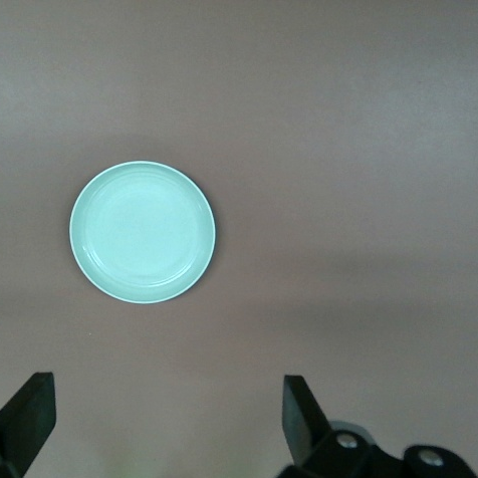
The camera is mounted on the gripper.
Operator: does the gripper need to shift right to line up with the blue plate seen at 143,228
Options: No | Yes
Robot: No
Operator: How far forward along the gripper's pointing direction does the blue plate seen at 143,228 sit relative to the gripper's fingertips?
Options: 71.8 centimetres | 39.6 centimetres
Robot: 39.6 centimetres
